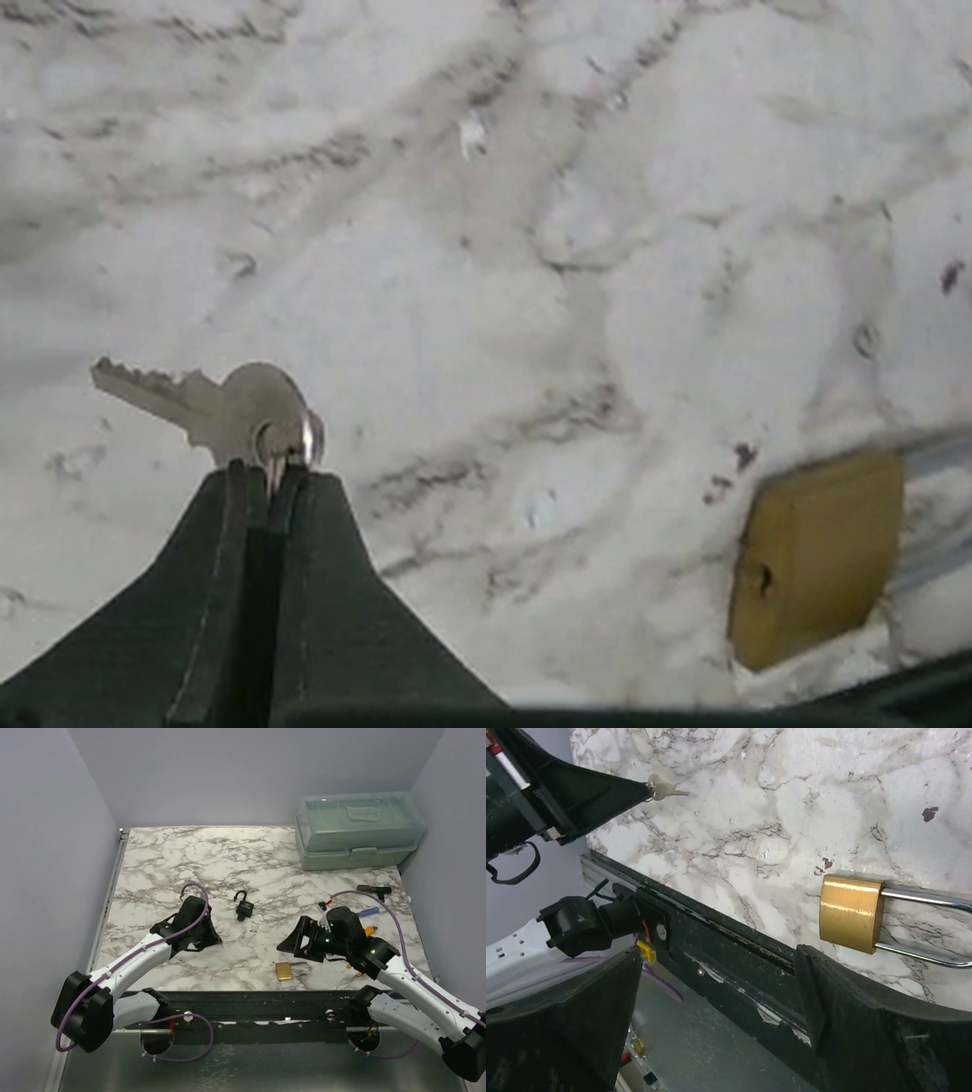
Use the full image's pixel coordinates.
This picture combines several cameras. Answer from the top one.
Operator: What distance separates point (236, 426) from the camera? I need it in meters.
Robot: 0.150 m
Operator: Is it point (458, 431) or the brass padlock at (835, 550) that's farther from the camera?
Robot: the brass padlock at (835, 550)
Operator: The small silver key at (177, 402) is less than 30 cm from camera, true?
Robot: yes
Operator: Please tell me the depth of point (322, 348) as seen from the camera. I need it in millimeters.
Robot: 223 mm
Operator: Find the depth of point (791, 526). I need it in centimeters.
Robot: 31.3 cm
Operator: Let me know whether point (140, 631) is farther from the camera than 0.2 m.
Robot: no
